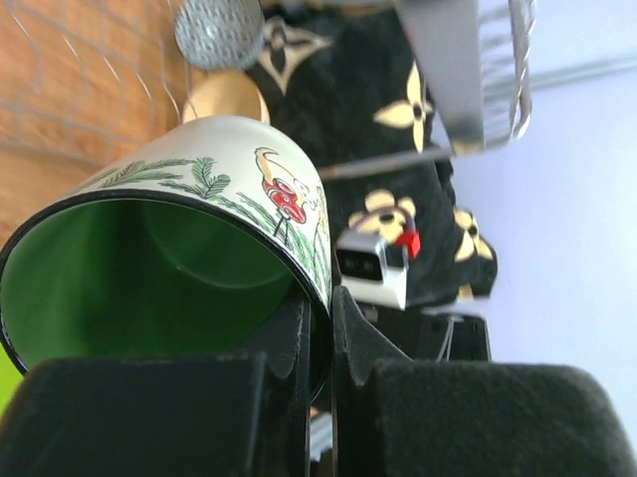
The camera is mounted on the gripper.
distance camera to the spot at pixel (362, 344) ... 86 millimeters
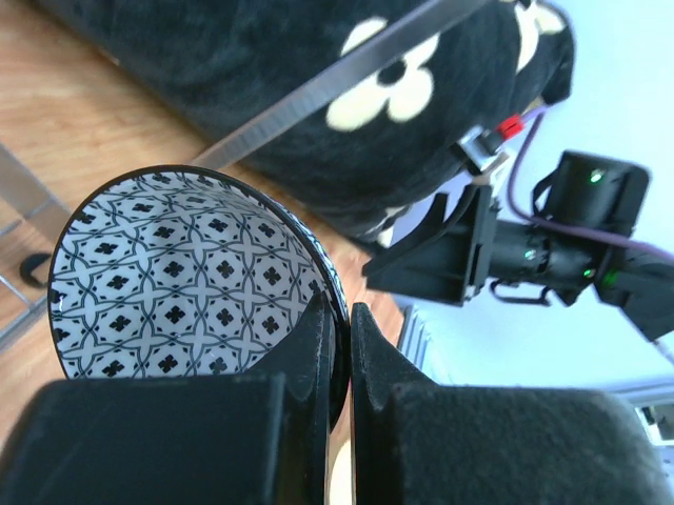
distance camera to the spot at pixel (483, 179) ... 358 millimeters
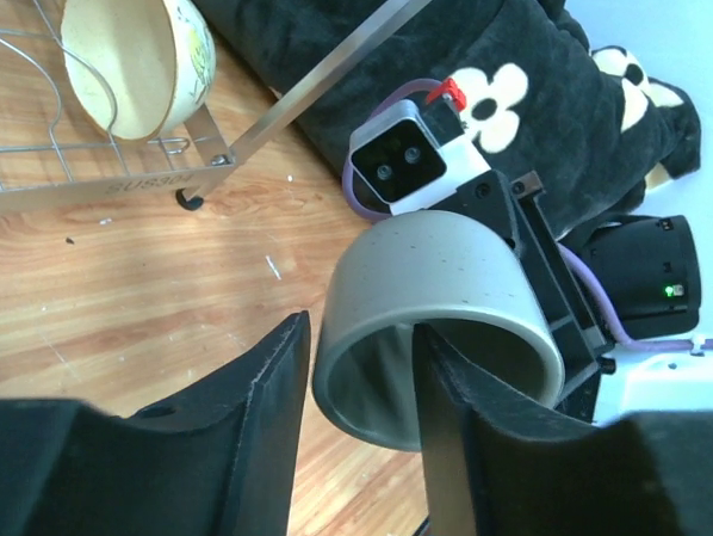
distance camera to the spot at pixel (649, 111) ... 566 millimeters
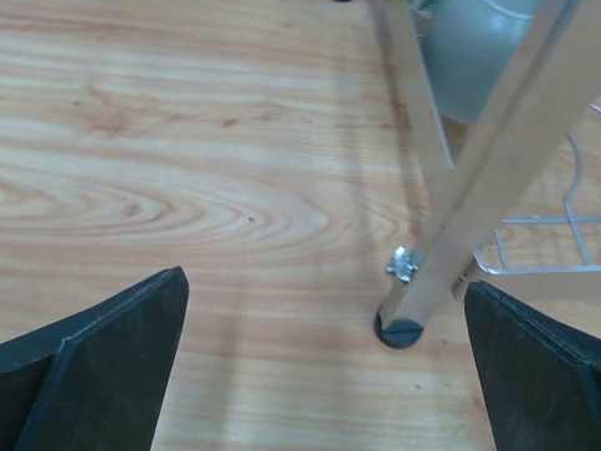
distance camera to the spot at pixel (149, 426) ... 123 millimeters
